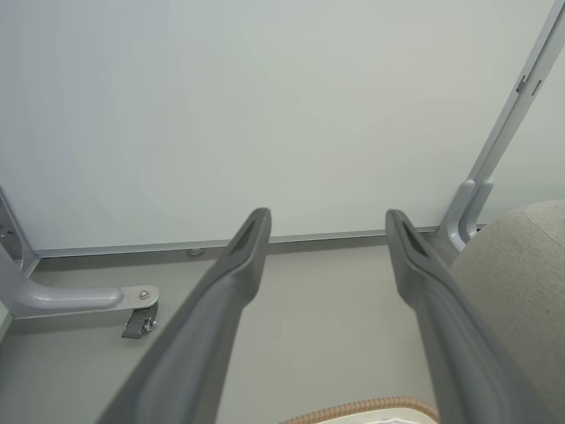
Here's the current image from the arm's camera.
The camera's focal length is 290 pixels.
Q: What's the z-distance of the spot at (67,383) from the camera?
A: Roughly 0.488 meters.
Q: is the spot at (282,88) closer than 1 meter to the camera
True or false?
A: True.
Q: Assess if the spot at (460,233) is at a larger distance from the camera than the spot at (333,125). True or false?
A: True.
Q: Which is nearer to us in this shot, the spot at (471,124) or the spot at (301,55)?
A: the spot at (301,55)
